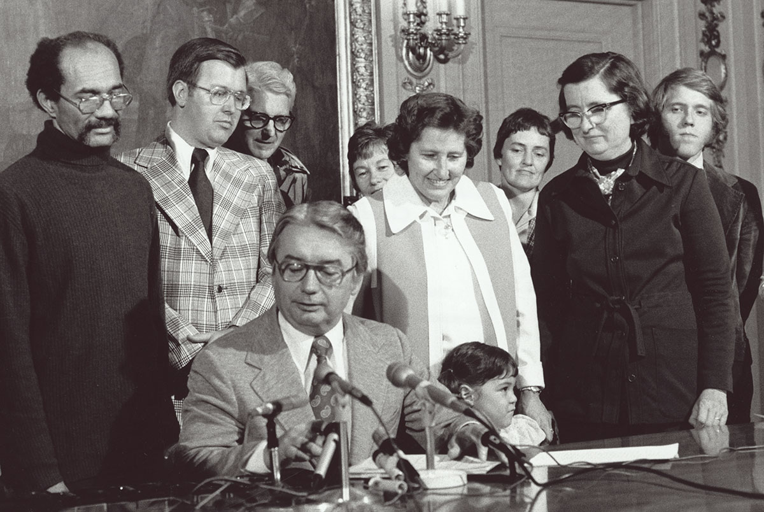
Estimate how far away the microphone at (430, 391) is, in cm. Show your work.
Opposite edges: (386, 368), (474, 412)
Real span across the view: about 19.5 cm
Span in the image = sqrt((474 - 386)^2 + (412 - 368)^2) = 98 px
Focal length: about 1050 px
Depth = focal length * real span / span in the image = 1050 * 19.5 / 98 = 208.9 cm
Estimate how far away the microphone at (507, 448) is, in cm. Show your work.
Opposite edges: (484, 432), (528, 463)
Real span across the view: about 11.7 cm
Span in the image = sqrt((528 - 484)^2 + (463 - 432)^2) = 54 px
Depth = focal length * real span / span in the image = 1050 * 11.7 / 54 = 227.5 cm
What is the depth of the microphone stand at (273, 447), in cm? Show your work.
Opposite edges: (270, 413), (276, 485)
Real span across the view: about 14.9 cm
Span in the image = sqrt((276 - 270)^2 + (485 - 413)^2) = 72 px
Depth = focal length * real span / span in the image = 1050 * 14.9 / 72 = 217.3 cm
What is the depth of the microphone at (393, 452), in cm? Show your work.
Opposite edges: (377, 428), (420, 488)
Real span across the view: about 15.9 cm
Span in the image = sqrt((420 - 377)^2 + (488 - 428)^2) = 74 px
Depth = focal length * real span / span in the image = 1050 * 15.9 / 74 = 225.6 cm
